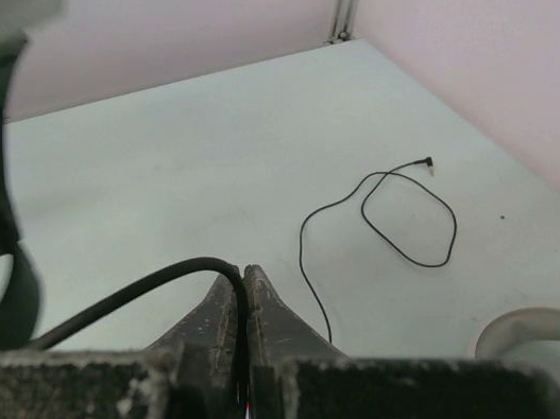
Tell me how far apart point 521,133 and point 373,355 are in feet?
1.33

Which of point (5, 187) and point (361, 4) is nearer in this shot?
point (5, 187)

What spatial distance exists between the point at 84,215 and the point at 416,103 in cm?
52.4

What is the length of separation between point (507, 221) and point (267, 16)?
517mm

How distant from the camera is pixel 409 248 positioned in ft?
1.79

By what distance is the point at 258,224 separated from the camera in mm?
543

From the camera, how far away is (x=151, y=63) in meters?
0.75

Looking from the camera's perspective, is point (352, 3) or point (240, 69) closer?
point (240, 69)

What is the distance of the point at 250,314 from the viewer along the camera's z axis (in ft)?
0.32

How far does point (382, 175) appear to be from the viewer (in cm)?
62.2

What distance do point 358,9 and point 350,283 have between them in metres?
0.57

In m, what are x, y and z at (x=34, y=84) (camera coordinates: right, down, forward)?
(-0.376, -0.193, 0.674)

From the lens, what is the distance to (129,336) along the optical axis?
1.414 ft

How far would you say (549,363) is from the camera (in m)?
0.46

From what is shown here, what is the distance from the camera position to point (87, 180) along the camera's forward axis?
0.56 meters

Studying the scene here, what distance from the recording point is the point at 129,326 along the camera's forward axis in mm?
438

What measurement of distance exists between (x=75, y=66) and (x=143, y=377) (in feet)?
2.50

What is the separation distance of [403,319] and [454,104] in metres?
0.41

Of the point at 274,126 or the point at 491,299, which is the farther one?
the point at 274,126

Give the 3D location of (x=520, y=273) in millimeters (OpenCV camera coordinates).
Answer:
(272, 73, 539)

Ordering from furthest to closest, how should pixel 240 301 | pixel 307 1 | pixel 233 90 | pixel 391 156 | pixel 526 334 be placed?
1. pixel 307 1
2. pixel 233 90
3. pixel 391 156
4. pixel 526 334
5. pixel 240 301

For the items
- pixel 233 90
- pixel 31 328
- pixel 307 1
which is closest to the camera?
pixel 31 328

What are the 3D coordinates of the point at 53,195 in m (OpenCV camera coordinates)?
(-0.276, -0.017, 0.536)
